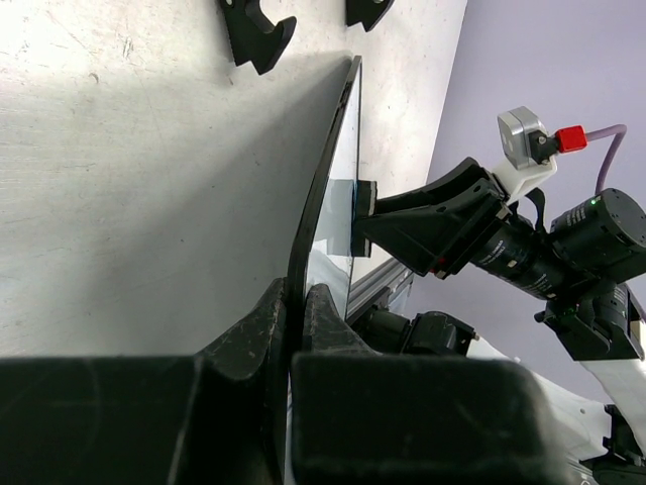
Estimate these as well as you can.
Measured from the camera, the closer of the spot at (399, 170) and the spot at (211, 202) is the spot at (211, 202).
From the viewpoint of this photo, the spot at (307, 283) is thirteen centimetres away.
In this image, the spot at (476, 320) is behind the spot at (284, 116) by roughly fifty-five centimetres.
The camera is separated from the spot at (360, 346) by nine centimetres.
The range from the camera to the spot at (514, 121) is thirty-two centimetres.
